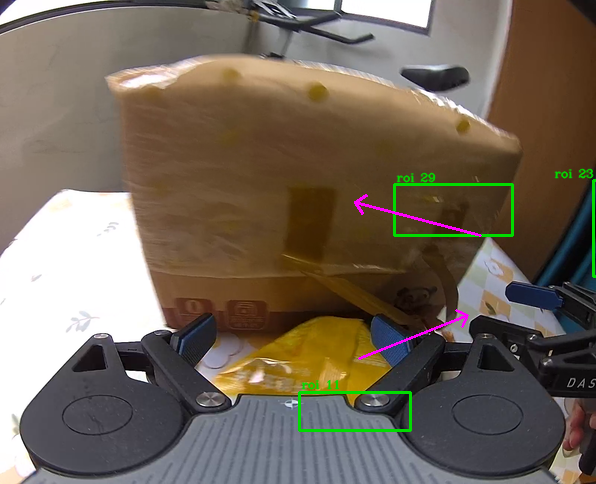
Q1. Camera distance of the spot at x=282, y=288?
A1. Maybe 8.2 in.

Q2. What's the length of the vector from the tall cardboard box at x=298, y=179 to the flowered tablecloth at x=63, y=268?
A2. Estimated: 13.3 in.

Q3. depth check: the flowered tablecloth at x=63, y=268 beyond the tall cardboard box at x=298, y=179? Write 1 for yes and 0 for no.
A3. 1

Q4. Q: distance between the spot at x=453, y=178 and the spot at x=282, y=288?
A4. Close to 5.7 in.

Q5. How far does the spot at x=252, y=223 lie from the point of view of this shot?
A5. The camera is 6.6 in from the spot at x=252, y=223.

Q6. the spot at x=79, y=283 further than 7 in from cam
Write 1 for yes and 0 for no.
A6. 1

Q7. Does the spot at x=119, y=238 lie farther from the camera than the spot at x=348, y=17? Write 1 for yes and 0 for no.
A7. 0

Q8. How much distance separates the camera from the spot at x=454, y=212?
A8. 7.0 in.

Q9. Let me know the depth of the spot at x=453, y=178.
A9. Approximately 6.2 in.

